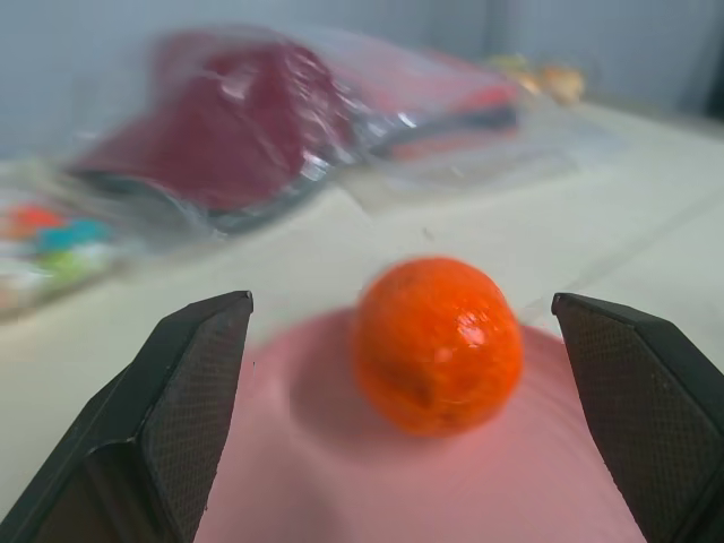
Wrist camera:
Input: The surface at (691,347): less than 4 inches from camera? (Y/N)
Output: Y
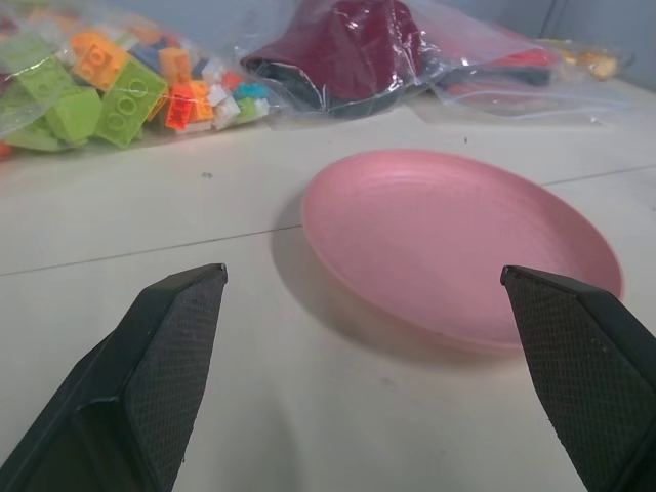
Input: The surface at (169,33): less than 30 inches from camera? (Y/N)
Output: Y
